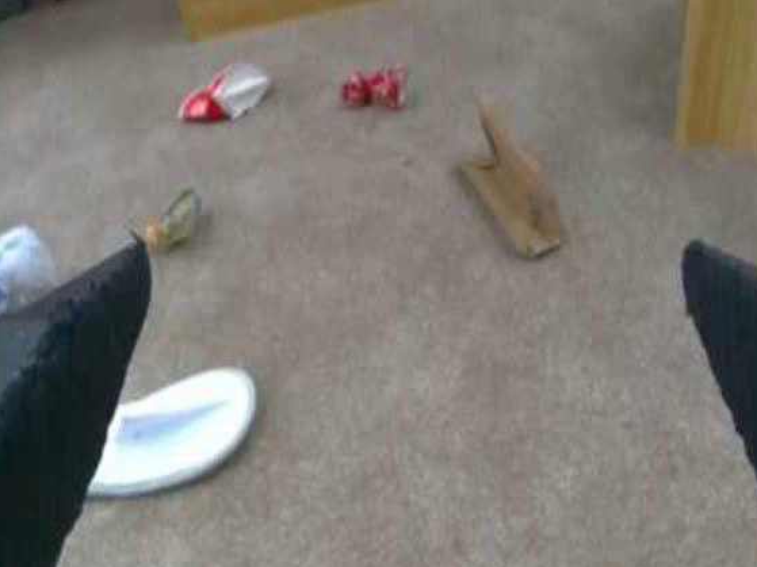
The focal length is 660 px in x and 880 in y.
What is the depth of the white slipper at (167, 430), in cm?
65.3
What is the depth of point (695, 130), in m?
0.882
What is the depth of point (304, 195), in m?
0.958
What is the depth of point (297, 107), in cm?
114.7
